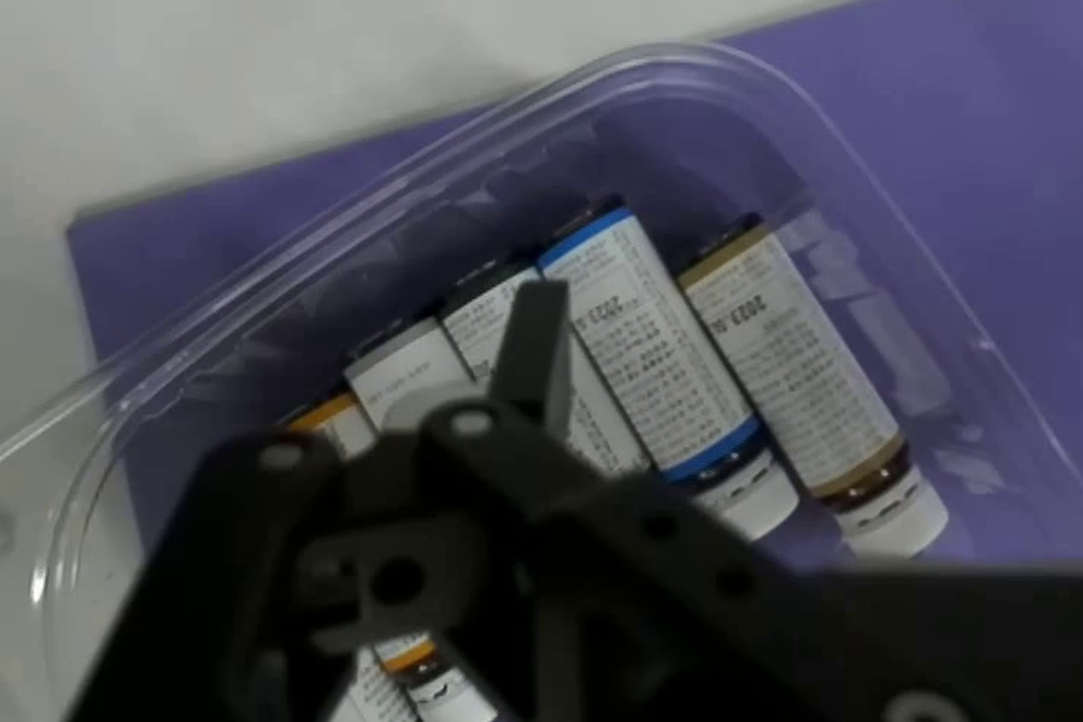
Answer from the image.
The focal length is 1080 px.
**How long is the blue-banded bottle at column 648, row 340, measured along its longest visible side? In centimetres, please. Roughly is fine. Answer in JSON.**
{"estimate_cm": 7}

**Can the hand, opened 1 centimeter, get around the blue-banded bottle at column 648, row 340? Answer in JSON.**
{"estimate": false}

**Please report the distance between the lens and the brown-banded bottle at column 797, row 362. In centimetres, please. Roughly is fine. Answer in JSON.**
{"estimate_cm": 23}

